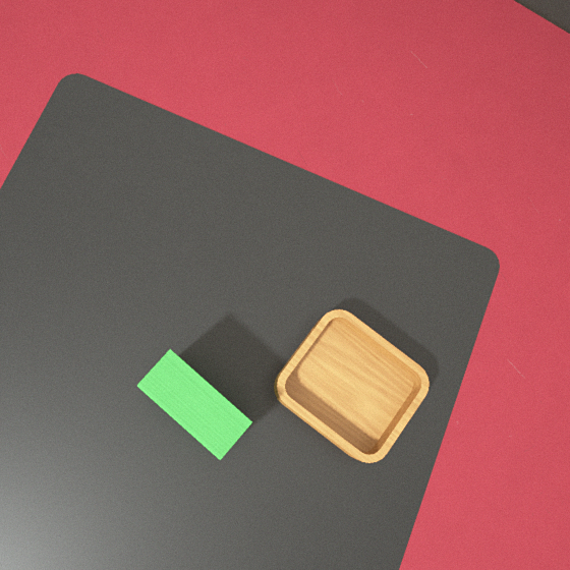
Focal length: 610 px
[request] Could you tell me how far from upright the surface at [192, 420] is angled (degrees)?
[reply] 90°
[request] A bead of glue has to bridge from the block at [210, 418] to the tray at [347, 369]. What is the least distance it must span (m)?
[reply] 0.023 m
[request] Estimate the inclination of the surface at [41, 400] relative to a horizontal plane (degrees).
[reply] 0°
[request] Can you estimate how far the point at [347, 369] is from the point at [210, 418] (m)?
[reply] 0.106 m
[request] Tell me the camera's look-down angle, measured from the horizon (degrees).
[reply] 78°
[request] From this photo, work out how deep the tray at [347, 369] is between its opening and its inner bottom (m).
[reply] 0.017 m
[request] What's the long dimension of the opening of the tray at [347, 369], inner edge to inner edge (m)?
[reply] 0.072 m
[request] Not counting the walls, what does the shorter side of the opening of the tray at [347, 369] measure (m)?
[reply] 0.061 m
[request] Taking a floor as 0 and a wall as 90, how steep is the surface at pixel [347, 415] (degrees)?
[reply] 0°
